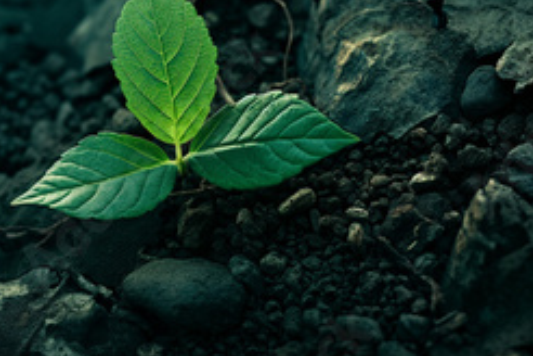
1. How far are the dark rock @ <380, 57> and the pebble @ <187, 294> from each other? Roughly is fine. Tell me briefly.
I'd say 7 cm.
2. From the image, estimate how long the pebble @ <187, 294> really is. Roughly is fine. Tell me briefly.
It's about 2 cm long.
